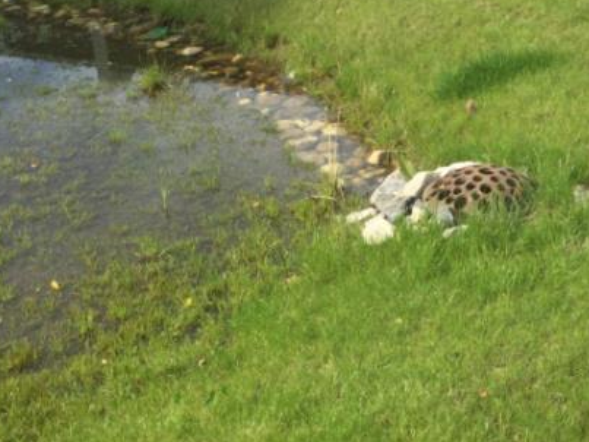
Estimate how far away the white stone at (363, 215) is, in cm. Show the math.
Endpoints: (345, 220), (377, 211)
True span ≈ 13.8 cm
Apparent span = √((377 − 345)² + (220 − 211)²) = 33 px
Focal length ≈ 980 px
Depth = focal length × true span / apparent span = 980 × 13.8 / 33 = 409.8 cm
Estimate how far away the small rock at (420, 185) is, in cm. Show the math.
Endpoints: (404, 197), (433, 170)
True span ≈ 16.2 cm
Apparent span = √((433 − 404)² + (197 − 170)²) = 40 px
Depth = focal length × true span / apparent span = 980 × 16.2 / 40 = 396.9 cm
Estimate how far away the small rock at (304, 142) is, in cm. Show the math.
Endpoints: (286, 144), (318, 139)
True span ≈ 16.6 cm
Apparent span = √((318 − 286)² + (144 − 139)²) = 32 px
Depth = focal length × true span / apparent span = 980 × 16.6 / 32 = 508.4 cm
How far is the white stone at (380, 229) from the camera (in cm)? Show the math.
Endpoints: (360, 229), (395, 229)
True span ≈ 13.6 cm
Apparent span = 395 − 360 = 35 px
Depth = focal length × true span / apparent span = 980 × 13.6 / 35 = 380.8 cm
